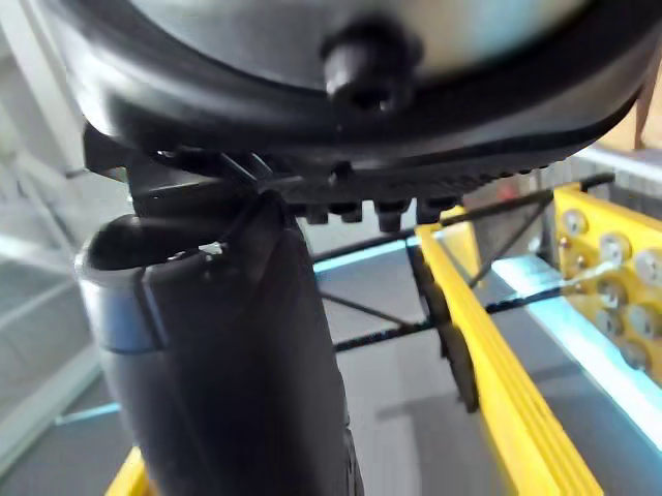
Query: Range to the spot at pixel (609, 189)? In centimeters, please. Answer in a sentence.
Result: The spot at pixel (609, 189) has a depth from the camera of 81.6 cm.
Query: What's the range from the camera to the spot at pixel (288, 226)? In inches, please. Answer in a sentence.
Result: The z-distance from the camera to the spot at pixel (288, 226) is 2.8 in.
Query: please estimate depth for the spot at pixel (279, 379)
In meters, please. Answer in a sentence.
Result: The estimated depth of the spot at pixel (279, 379) from the camera is 0.064 m.
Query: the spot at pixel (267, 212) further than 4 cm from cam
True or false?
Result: True.
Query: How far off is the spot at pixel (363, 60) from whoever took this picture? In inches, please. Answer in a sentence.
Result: The spot at pixel (363, 60) has a depth from the camera of 1.7 in.
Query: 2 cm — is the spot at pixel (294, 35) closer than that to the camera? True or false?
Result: False.
